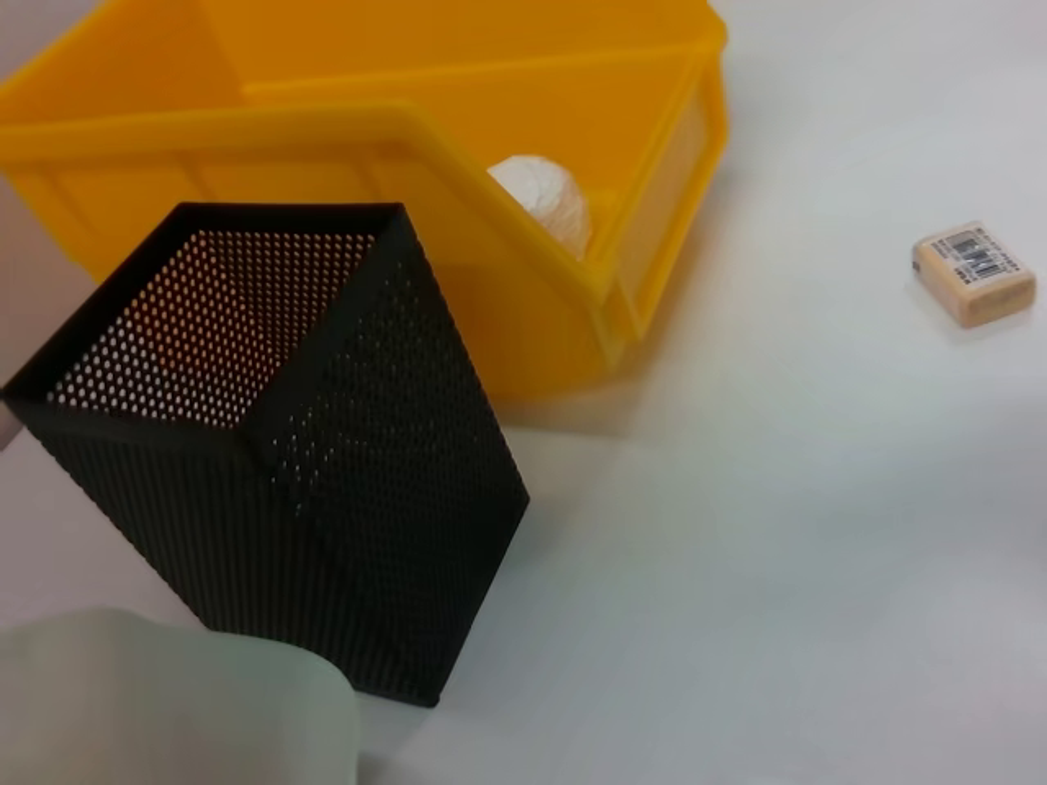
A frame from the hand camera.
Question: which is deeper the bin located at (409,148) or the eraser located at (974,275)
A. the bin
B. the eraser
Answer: B

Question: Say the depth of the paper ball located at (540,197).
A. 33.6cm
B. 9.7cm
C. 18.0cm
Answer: A

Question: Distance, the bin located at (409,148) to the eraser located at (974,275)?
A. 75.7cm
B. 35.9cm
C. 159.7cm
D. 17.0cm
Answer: D

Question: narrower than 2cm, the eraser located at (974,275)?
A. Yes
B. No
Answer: B

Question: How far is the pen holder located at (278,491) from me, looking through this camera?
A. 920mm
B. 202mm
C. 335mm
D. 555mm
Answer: B

